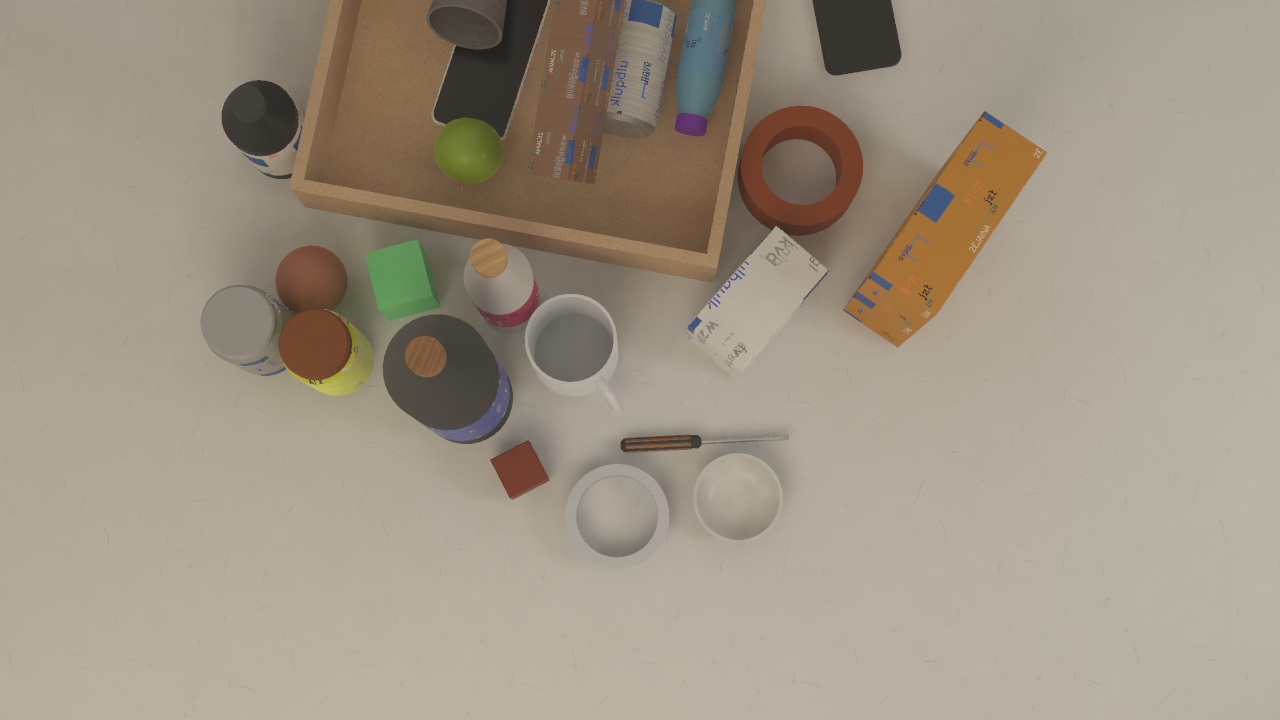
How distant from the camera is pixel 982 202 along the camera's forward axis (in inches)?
53.74

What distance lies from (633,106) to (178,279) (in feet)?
1.531

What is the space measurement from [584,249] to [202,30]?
0.442 m

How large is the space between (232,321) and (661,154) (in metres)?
0.437

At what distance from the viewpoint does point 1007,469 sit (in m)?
1.543

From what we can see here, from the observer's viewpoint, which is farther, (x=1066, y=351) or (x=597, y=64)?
(x=1066, y=351)

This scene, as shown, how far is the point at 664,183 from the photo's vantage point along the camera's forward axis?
5.167 feet

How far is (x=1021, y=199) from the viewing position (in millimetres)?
1576

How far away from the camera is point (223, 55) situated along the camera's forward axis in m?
1.593

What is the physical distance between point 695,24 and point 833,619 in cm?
57.7

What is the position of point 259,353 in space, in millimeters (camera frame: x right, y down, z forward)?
(-338, -6, 1449)

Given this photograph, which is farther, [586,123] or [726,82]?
[726,82]

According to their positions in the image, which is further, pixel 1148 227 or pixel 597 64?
pixel 1148 227

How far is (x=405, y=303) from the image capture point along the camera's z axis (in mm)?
1499

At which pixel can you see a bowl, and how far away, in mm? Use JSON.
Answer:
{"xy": [738, 498], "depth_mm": 1535}

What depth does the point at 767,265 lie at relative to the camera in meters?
1.489

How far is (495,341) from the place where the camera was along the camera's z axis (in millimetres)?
1558

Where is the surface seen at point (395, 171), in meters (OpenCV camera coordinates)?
(-0.236, -0.182, 1.576)

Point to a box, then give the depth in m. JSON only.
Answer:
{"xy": [756, 302], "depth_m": 1.485}
